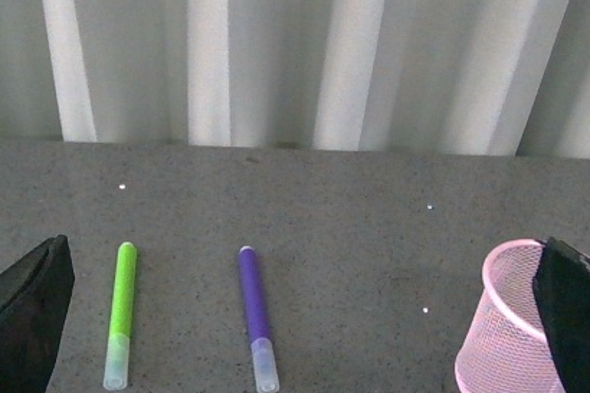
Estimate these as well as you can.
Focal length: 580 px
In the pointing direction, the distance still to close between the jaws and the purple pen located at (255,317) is 0.233 metres.
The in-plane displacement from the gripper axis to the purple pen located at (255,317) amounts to 0.002 metres left and 0.263 metres down.
